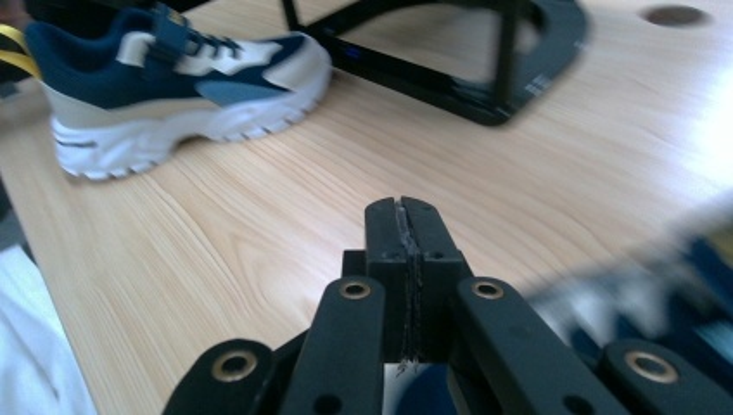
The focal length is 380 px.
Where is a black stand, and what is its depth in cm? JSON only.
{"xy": [486, 101], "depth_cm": 27.2}
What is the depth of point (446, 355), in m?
0.079
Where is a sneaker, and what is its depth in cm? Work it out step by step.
Position in the image: (159, 83)
Opposite edges: (51, 103), (328, 62)
Apparent size = √((328 − 51)² + (103 − 62)²) = 280 px
Actual size ≈ 20.1 cm
Distance from the camera = focal length × actual size / apparent size = 380 × 20.1 / 280 = 27.3 cm
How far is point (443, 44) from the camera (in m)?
0.367
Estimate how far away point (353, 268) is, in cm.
8.7
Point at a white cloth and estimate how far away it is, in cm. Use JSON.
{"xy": [42, 381], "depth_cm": 24.4}
